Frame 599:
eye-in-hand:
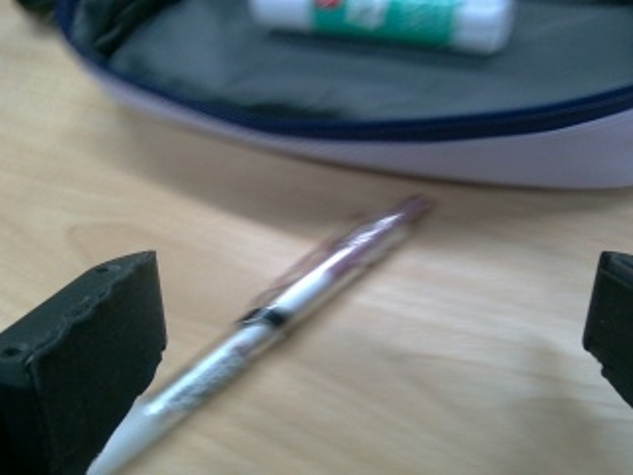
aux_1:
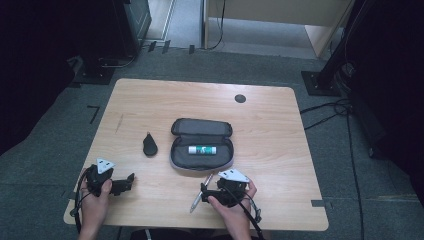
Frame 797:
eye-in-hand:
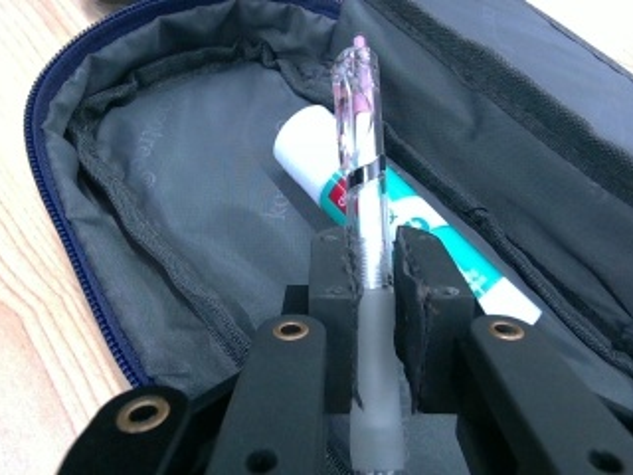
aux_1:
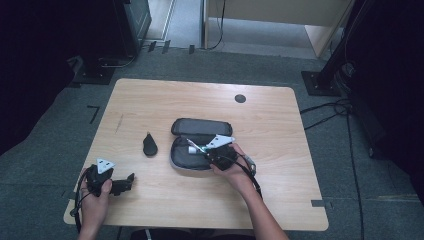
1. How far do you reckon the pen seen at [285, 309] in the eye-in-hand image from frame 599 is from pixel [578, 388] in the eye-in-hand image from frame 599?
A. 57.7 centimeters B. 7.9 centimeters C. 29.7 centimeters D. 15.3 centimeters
B
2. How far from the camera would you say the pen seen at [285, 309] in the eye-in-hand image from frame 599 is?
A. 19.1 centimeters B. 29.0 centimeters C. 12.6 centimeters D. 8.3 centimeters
C
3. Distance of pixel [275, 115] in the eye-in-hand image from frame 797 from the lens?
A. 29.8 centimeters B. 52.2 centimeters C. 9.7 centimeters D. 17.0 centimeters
D
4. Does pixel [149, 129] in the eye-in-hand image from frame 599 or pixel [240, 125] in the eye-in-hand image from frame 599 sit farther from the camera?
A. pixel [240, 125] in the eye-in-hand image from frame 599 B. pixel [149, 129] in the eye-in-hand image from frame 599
B
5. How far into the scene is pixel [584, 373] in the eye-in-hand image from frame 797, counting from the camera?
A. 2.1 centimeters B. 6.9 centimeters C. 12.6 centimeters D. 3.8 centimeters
C
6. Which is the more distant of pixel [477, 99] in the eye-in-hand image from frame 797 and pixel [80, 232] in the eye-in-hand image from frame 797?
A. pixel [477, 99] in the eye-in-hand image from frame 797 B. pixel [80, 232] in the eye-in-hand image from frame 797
A
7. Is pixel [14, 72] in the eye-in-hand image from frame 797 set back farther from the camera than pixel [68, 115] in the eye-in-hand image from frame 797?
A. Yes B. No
A
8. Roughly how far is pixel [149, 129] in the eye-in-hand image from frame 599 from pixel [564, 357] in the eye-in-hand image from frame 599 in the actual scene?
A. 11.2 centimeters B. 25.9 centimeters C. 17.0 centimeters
C
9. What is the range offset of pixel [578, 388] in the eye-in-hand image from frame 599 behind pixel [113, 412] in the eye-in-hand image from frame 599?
2.9 centimeters.
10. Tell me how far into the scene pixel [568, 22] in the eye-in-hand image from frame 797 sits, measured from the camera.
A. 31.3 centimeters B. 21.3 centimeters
B
